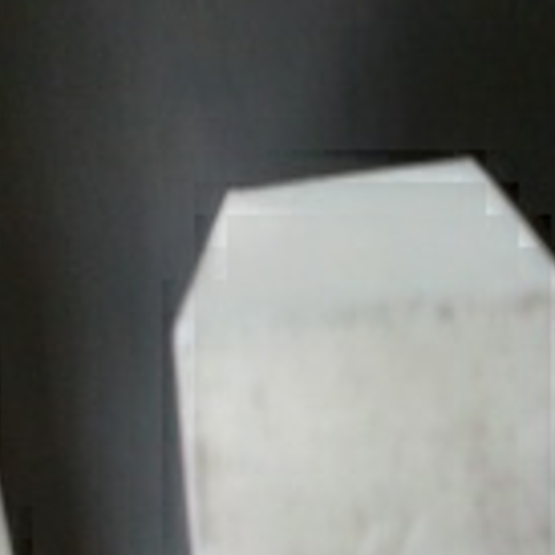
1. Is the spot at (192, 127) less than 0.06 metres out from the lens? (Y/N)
N
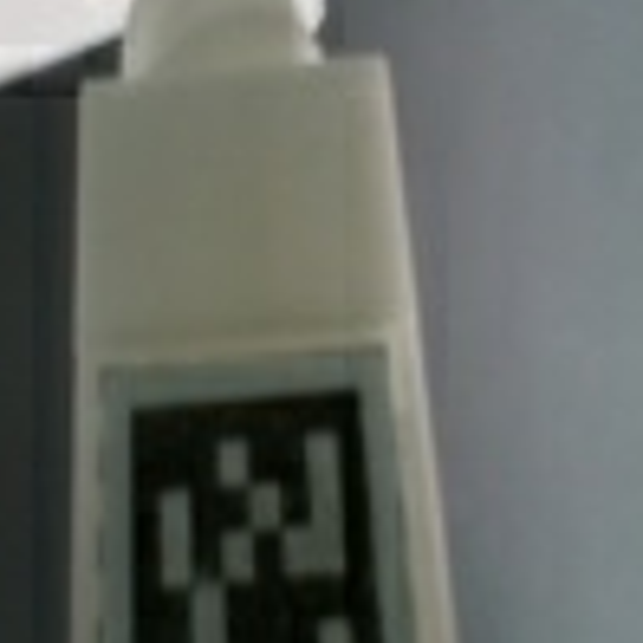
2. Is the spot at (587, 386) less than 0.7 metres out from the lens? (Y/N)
Y
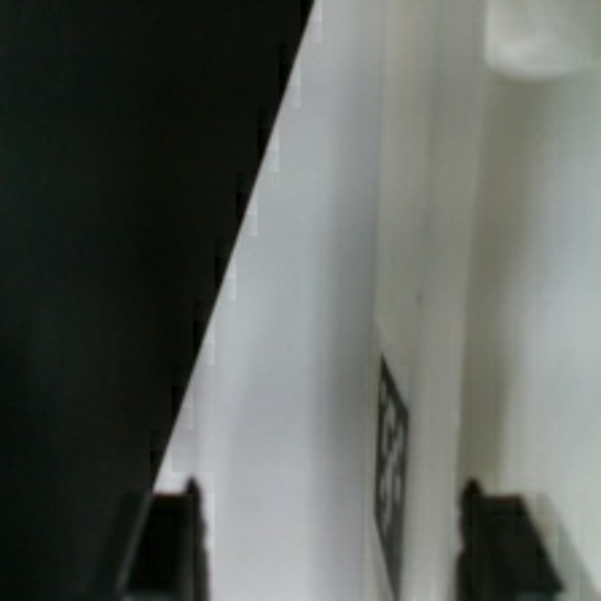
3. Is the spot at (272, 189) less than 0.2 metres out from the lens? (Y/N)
Y
